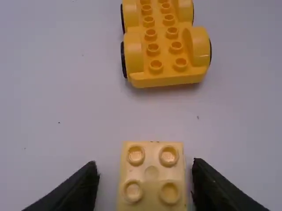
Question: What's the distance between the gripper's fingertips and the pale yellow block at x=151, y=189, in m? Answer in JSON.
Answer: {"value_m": 0.016}

